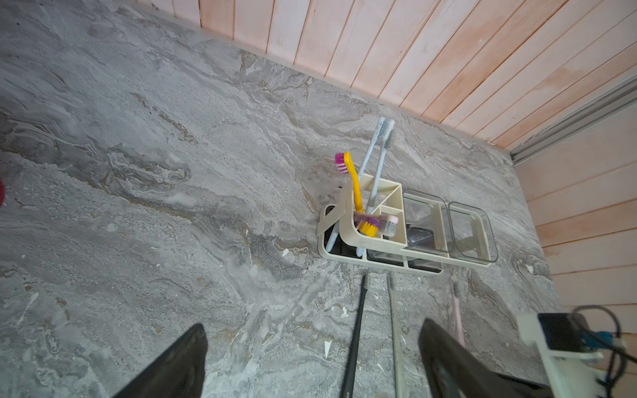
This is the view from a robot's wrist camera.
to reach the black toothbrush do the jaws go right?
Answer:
Yep.
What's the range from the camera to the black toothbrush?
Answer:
The depth is 29.0 cm.
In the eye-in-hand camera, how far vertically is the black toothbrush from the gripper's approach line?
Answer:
22.5 cm down in the tool frame.
